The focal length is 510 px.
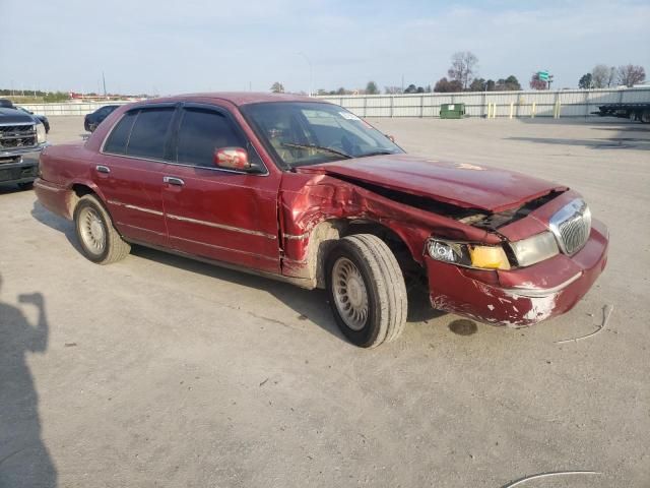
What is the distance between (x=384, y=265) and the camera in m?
3.19

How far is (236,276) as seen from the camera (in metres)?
4.85

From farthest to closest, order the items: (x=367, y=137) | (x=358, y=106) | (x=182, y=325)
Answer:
(x=358, y=106) > (x=367, y=137) > (x=182, y=325)

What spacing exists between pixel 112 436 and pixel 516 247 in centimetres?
236

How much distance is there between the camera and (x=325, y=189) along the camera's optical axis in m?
3.53

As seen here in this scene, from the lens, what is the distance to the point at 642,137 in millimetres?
19750

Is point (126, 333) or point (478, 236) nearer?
point (478, 236)

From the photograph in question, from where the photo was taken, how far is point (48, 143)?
33.2 ft

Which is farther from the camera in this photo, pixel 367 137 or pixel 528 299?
pixel 367 137

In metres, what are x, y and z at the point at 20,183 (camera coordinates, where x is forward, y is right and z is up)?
(10.15, -6.01, 1.19)

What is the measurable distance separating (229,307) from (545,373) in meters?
2.37

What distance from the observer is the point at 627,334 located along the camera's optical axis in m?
3.49

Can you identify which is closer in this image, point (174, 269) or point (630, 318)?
point (630, 318)

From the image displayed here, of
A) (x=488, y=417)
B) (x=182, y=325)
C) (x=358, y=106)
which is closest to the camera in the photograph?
(x=488, y=417)

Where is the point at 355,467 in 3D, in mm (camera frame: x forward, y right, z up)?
(2363, 142, -1025)

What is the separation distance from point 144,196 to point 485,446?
347 cm

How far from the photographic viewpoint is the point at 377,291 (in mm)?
3152

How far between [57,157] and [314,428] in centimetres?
449

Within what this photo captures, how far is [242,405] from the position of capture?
2.86 meters

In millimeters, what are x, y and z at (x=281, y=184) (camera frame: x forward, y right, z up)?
(3602, -302, 416)

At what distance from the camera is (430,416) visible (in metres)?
2.71

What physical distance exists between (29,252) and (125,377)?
3472 mm

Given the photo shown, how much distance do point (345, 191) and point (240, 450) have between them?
1733 mm
